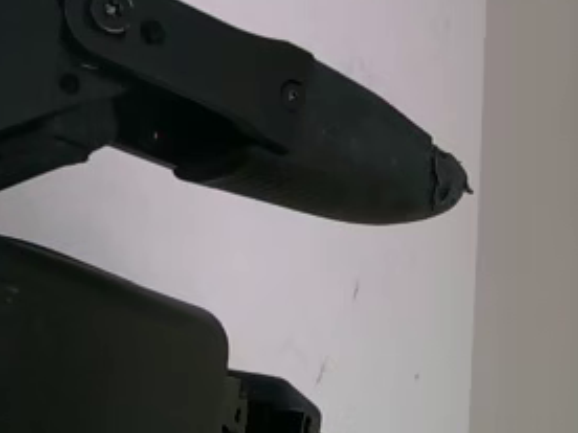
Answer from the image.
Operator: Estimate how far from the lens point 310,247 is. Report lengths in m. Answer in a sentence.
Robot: From where the picture was taken, point 310,247 is about 0.364 meters away.
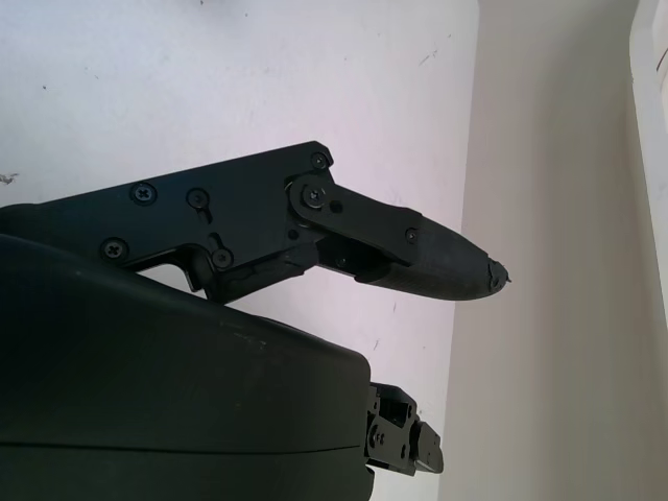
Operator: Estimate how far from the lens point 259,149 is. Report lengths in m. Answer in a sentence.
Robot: From where the picture was taken, point 259,149 is about 0.264 meters away.
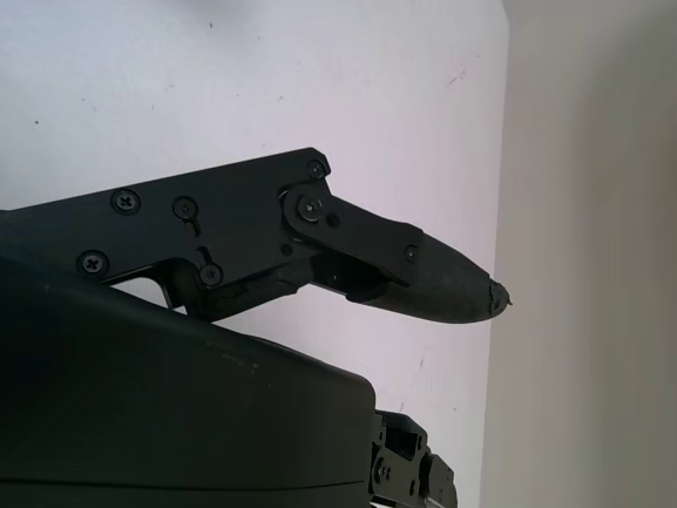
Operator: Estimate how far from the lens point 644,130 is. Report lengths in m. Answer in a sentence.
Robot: From where the picture was taken, point 644,130 is about 0.580 meters away.
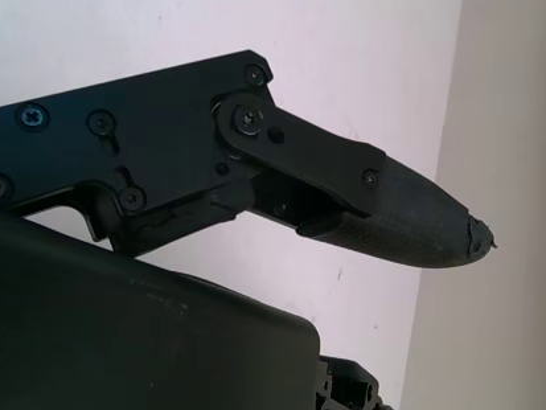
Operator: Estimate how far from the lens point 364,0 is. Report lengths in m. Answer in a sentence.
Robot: From where the picture was taken, point 364,0 is about 0.429 meters away.
